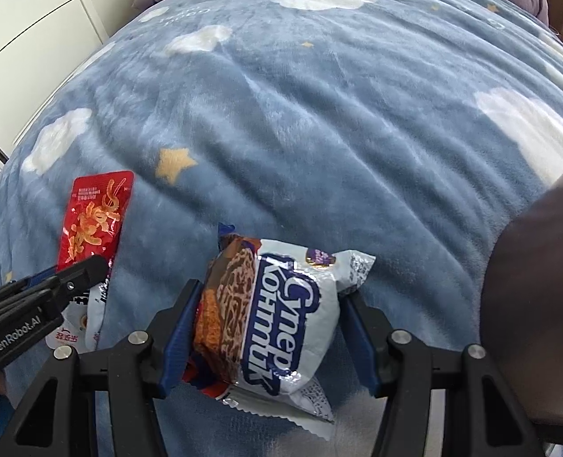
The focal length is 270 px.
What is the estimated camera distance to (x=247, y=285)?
9.4cm

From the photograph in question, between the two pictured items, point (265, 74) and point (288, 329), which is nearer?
point (288, 329)

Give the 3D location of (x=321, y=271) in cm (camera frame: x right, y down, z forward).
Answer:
(1.4, 1.5, 9.5)

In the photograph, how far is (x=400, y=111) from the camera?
0.571 ft

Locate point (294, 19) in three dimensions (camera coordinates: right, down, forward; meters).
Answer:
(0.021, -0.278, 0.287)

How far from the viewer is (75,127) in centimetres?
25.5

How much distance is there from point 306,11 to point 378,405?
17.31 inches

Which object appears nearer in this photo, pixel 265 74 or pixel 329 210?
pixel 329 210

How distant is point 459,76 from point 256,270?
258 millimetres

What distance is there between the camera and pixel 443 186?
14.2 centimetres

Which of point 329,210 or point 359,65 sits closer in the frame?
point 329,210

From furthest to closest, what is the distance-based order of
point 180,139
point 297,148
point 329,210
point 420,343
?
point 180,139 > point 297,148 > point 329,210 > point 420,343

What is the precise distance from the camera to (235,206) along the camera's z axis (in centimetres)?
15.4

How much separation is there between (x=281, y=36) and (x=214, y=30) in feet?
0.40

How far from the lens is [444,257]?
124 mm

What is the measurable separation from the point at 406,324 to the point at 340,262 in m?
0.05

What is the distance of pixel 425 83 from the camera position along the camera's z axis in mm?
187

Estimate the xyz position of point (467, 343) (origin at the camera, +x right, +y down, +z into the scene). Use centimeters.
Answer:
(9.3, 5.8, 10.4)

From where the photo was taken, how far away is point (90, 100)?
287 millimetres

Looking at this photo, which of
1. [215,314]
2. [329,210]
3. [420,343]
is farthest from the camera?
[329,210]

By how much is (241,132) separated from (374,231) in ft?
0.36

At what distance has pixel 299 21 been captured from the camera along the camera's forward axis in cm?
28.0

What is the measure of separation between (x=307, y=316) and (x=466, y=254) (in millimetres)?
101
